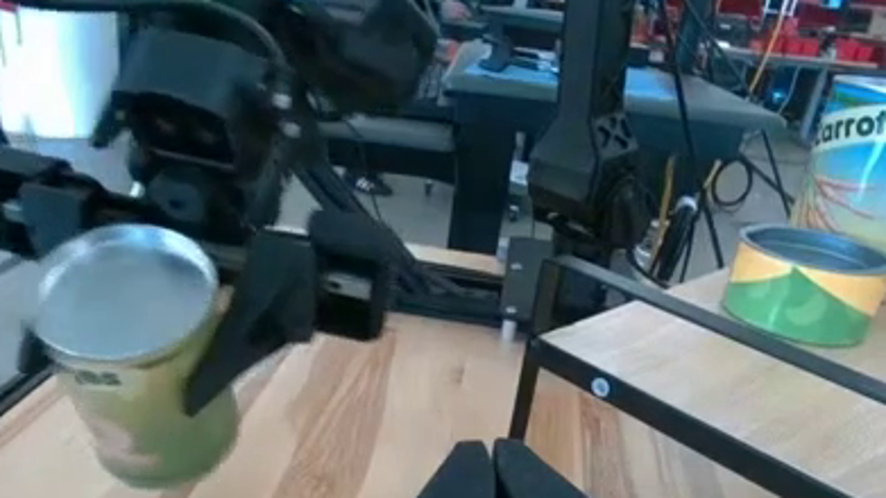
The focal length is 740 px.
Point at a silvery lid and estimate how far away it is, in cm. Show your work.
Location: (125, 286)
Opposite edges: (39, 293), (214, 293)
Size in the image = 214 - 39 = 175 px
Actual size ~ 6.2 cm
Depth = focal length * actual size / size in the image = 740 * 6.2 / 175 = 26.2 cm
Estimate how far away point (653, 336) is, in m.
0.304
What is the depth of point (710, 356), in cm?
29.2
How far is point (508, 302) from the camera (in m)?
0.644
